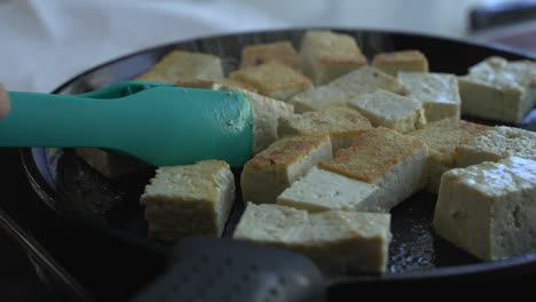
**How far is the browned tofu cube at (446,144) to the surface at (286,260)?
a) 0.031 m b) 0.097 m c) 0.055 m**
b)

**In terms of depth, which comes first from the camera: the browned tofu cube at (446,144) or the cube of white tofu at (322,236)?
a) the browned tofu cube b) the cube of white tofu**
b)

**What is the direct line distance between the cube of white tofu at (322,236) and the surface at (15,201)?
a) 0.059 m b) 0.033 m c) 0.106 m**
c)

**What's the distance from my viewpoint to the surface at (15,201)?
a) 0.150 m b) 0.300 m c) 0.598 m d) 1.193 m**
b)

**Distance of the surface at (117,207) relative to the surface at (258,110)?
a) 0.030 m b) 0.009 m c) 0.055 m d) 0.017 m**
c)

